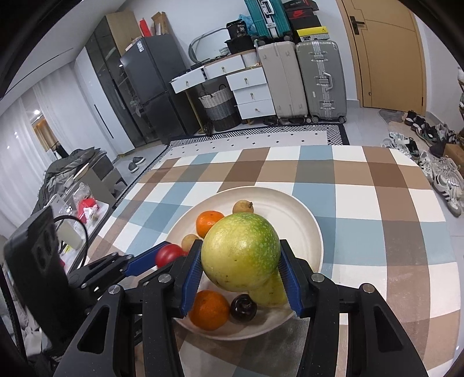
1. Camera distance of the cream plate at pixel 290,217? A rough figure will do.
20 centimeters.
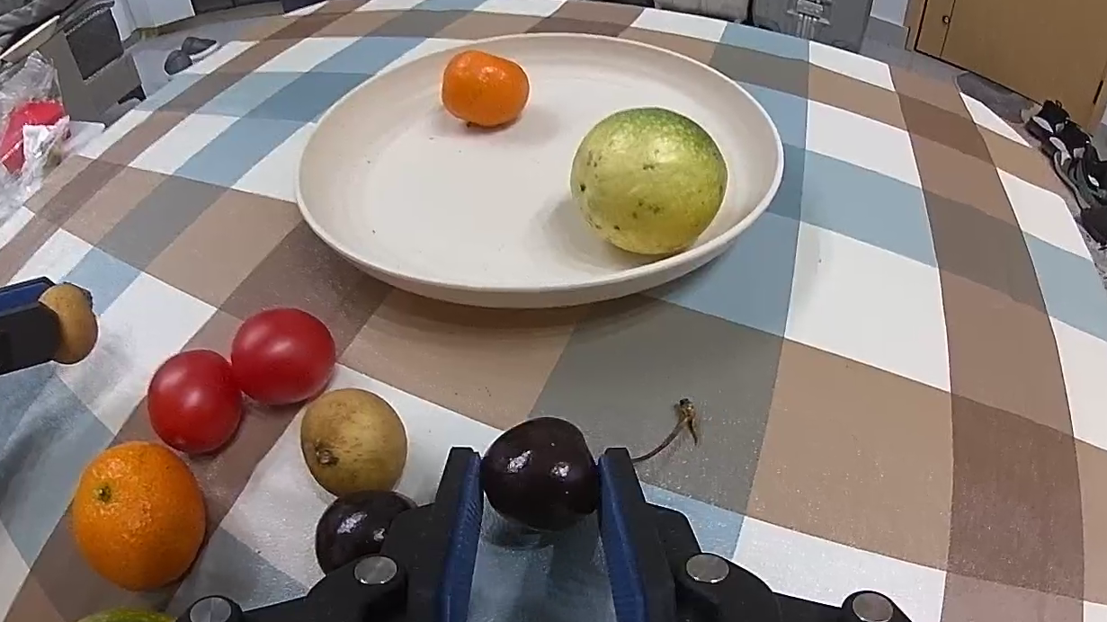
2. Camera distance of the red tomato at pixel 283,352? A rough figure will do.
14 centimeters.
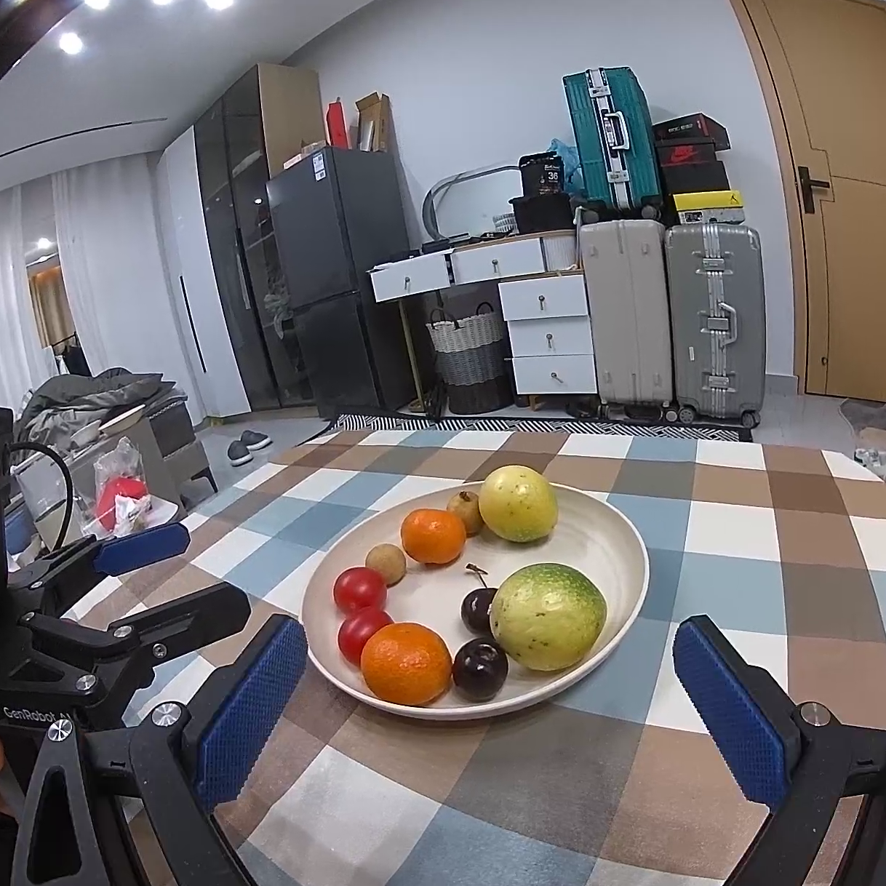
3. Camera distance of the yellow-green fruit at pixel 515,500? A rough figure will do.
26 centimeters.
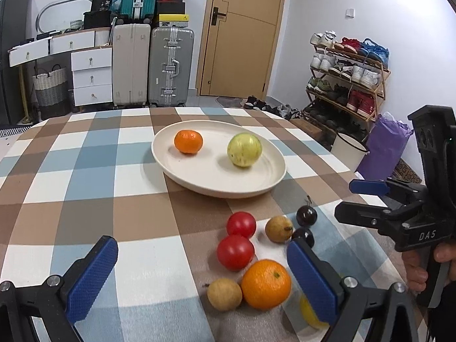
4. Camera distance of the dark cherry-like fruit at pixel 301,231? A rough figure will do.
19 centimeters.
